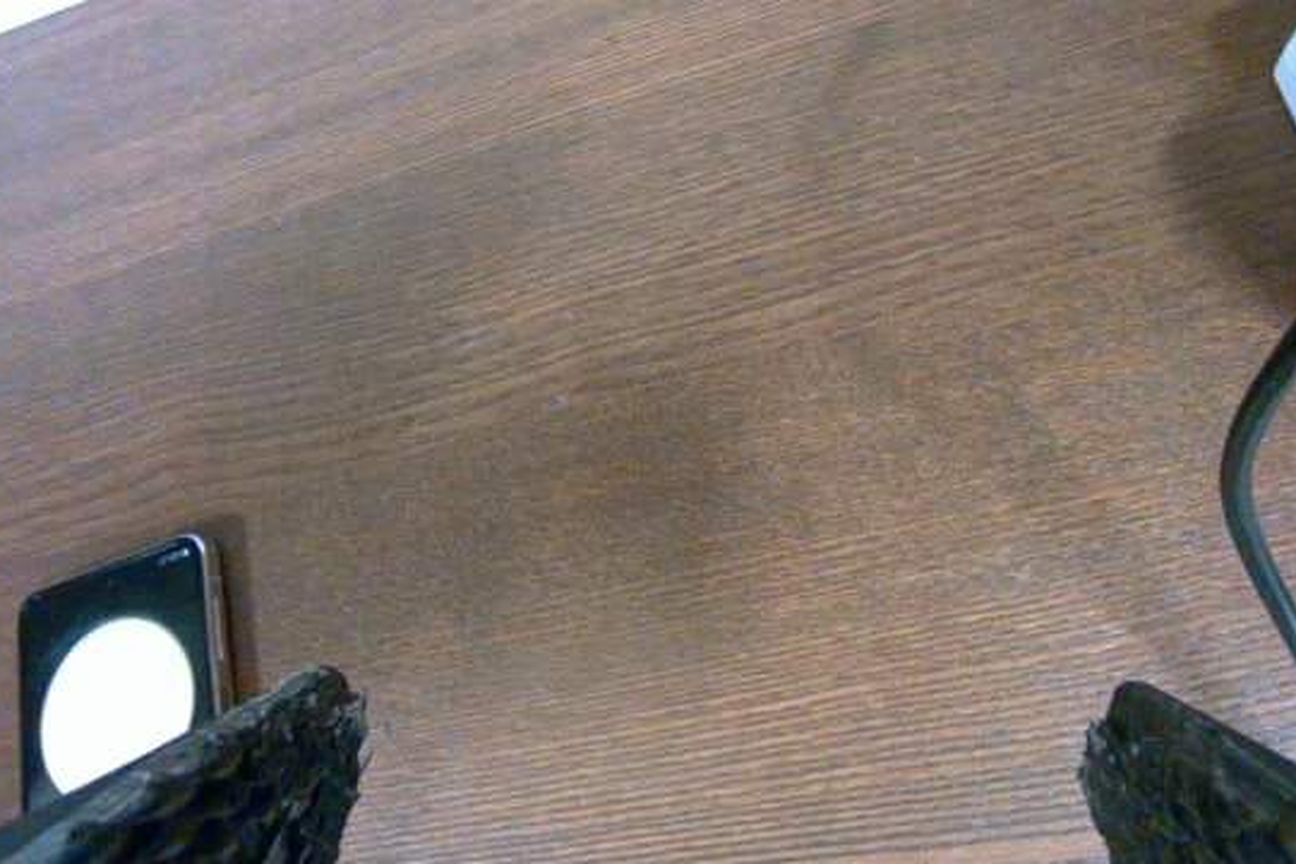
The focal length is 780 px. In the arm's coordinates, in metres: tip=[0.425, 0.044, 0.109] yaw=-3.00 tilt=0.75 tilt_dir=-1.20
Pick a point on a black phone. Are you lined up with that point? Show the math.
Black phone: at (121, 632)
Going straight down, the gripper lands at: (826, 691)
Offset right in the picture ≈ -0.221 m
Offset up in the picture ≈ 0.013 m
Picture right, in the arm's axes = (cos(yaw), sin(yaw)) = (cos(-3.00), sin(-3.00)) = (-0.990, -0.141)
Picture up, in the arm's axes = (-sin(yaw), cos(yaw)) = (0.141, -0.990)
Move = offset right × picture right + offset up × picture up = -0.221 × (-0.990, -0.141) + 0.013 × (0.141, -0.990) = (0.221, 0.018) m
Goal = tip + move = (0.425, 0.044) + (0.221, 0.018) = (0.646, 0.062) m
Length of the move = √(0.221² + 0.018²) = 0.222 m
Lined up (within 0.02 m)? 0.222 ≥ 0.02, so no
